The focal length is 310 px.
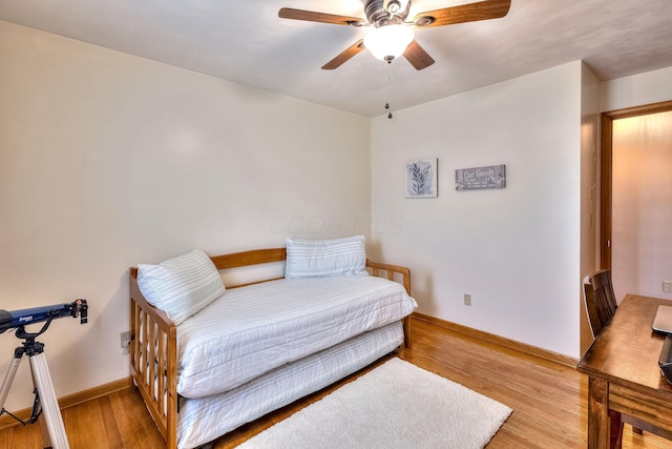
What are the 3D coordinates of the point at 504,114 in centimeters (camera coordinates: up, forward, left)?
(97, 274, -148)

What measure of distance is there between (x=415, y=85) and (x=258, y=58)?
138 centimetres

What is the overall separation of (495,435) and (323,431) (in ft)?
3.10

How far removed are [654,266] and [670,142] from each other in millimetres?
1312

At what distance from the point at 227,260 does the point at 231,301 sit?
0.51 m

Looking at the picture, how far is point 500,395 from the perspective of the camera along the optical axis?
2.08 meters

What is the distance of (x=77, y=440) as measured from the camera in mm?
1696

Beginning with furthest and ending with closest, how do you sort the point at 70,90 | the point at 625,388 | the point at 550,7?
the point at 70,90
the point at 550,7
the point at 625,388

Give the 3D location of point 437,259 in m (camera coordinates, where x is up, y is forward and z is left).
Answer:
(-0.37, 3.29, -1.07)

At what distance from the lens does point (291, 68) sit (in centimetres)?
240

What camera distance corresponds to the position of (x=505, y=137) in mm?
2742

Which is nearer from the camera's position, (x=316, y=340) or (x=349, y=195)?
(x=316, y=340)

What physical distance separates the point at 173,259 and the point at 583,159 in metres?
3.12

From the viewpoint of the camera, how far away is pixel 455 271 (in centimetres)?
315

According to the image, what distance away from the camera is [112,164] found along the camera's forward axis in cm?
212

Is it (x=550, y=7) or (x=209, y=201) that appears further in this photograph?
(x=209, y=201)

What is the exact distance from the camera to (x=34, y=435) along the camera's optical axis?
174 centimetres

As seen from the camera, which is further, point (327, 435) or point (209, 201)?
point (209, 201)

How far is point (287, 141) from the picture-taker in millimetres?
3047

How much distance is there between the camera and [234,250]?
2713 mm

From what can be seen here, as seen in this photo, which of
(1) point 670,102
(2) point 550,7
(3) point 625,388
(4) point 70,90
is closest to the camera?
(3) point 625,388

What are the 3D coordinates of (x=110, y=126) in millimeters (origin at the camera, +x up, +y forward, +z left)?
(662, 2107, 1526)

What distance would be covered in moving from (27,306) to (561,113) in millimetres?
3905
